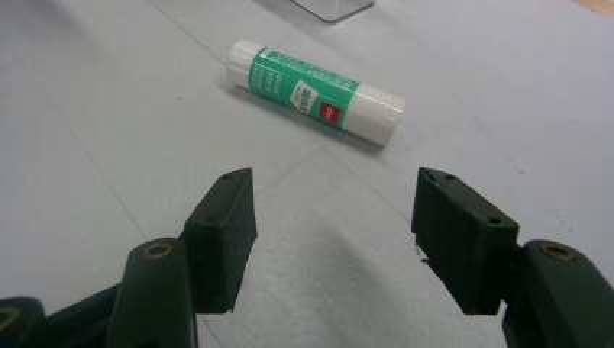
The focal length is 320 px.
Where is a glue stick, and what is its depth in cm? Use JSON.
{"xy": [339, 100], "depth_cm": 15.6}
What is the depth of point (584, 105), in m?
0.205
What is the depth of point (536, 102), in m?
0.203
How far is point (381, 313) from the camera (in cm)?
12.3
